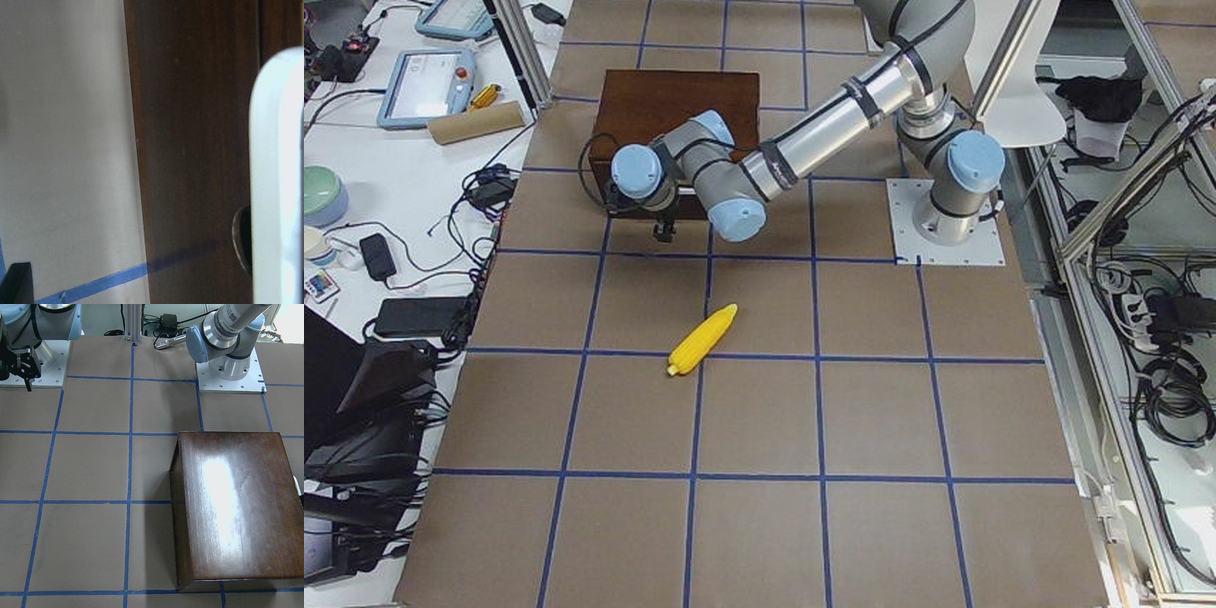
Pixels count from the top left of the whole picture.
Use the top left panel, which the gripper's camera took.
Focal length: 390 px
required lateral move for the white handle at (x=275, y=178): right
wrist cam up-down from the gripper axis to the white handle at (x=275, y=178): up by 1.9 inches
